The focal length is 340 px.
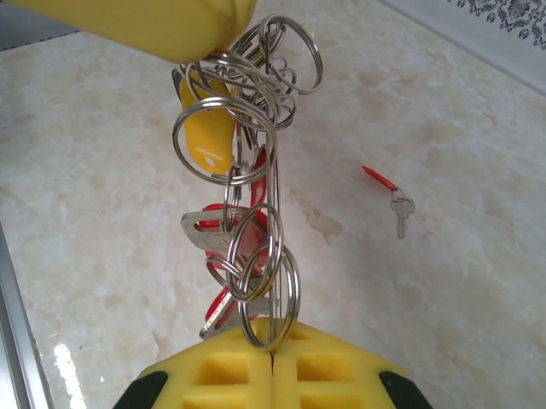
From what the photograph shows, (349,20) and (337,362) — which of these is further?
(349,20)

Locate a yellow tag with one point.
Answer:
(209,137)

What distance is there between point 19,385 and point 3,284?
9.5 cm

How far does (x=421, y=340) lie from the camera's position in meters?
0.290

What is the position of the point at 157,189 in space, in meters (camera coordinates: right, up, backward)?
(-0.128, 0.020, -0.370)

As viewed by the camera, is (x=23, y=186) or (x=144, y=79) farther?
(x=144, y=79)

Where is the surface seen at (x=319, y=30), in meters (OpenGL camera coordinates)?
(0.081, 0.313, -0.585)

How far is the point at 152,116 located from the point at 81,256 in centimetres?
20.6

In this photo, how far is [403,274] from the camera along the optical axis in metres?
0.325

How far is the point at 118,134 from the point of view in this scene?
417 millimetres

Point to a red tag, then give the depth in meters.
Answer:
[377,178], 0.383 meters

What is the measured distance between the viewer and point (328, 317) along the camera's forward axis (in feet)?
0.978

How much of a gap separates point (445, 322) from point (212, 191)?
0.264 metres

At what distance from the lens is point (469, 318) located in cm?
30.3

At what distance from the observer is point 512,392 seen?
0.884ft

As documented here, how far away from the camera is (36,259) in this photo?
31.7cm

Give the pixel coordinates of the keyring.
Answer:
[275,209]

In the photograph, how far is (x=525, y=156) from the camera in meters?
0.426
